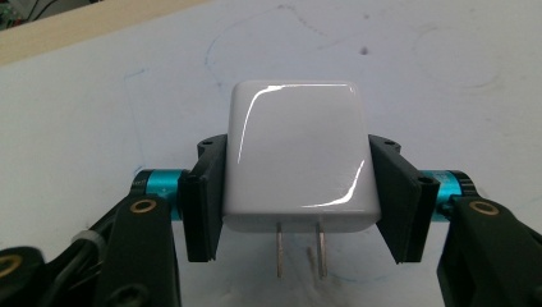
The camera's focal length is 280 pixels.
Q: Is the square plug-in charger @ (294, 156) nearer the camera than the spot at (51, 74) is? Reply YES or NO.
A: YES
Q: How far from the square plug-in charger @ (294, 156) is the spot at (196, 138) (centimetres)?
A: Approximately 8.6 cm
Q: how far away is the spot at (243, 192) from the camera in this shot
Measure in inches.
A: Approximately 3.3 in
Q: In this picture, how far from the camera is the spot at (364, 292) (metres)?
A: Approximately 0.117 m
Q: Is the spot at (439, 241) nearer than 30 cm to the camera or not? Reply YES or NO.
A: YES
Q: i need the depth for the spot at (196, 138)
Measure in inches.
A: Approximately 6.2 in
